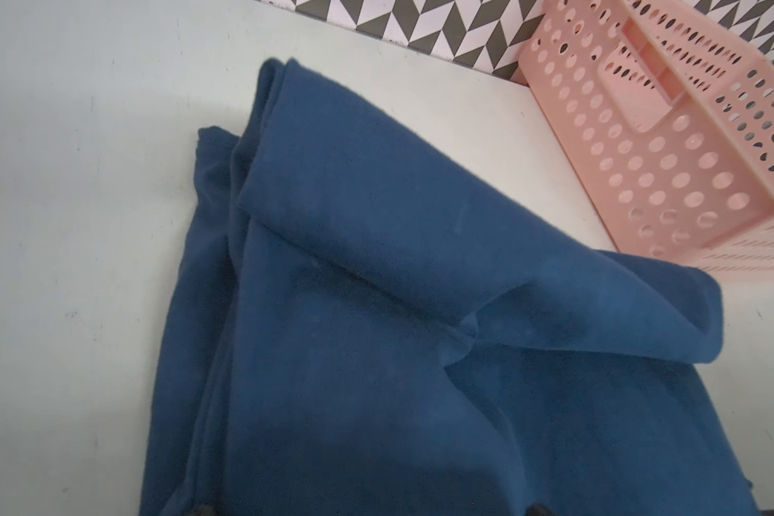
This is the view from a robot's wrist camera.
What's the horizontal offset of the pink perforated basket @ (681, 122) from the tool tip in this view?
225mm to the right.
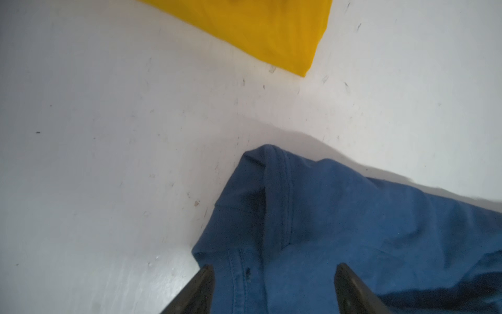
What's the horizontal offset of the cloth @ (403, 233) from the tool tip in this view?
120mm to the right.
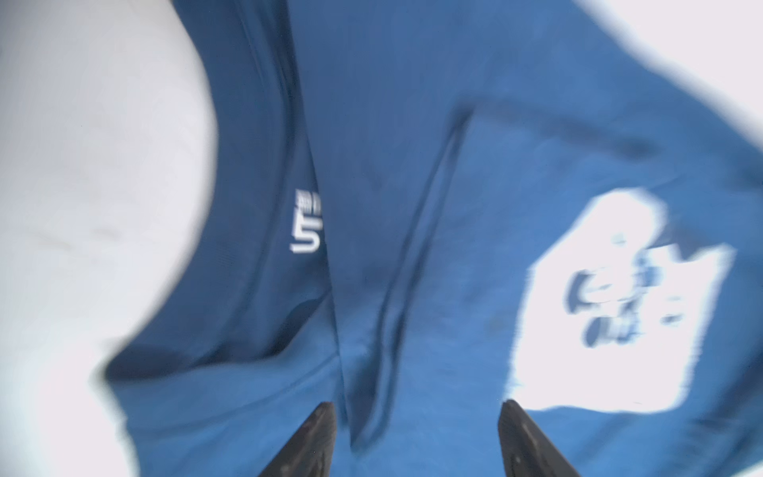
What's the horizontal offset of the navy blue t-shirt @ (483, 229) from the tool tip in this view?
48mm to the right.
